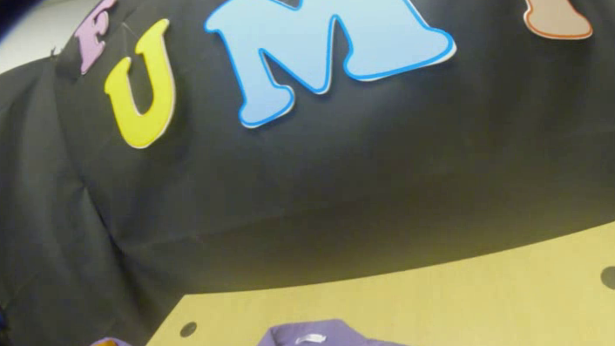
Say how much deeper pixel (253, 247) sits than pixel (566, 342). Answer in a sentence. My estimate is 0.396 meters.
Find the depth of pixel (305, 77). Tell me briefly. Roughly 0.390 meters from the viewpoint.
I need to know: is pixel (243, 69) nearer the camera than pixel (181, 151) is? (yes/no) Yes
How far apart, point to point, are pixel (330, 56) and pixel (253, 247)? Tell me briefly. 0.428 meters or so.
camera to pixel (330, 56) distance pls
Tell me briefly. 0.362 meters.
